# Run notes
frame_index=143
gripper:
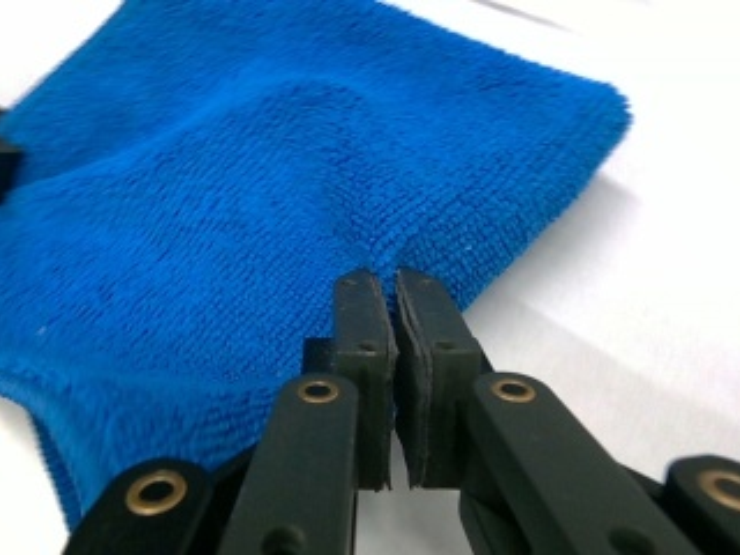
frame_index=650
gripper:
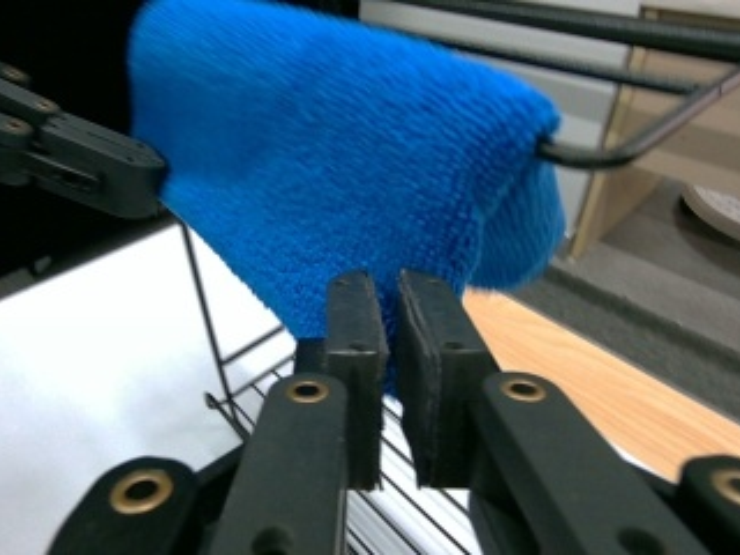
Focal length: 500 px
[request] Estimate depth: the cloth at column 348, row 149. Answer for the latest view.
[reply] 0.130 meters
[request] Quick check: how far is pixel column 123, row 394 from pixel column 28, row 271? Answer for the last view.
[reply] 1.279 meters
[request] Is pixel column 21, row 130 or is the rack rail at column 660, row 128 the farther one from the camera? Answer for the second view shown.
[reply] pixel column 21, row 130
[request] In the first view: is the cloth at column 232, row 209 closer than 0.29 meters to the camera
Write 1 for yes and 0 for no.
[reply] 1
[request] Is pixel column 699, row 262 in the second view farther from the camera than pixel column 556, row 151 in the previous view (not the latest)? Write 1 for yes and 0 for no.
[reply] 1
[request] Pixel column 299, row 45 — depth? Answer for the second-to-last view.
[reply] 0.157 meters
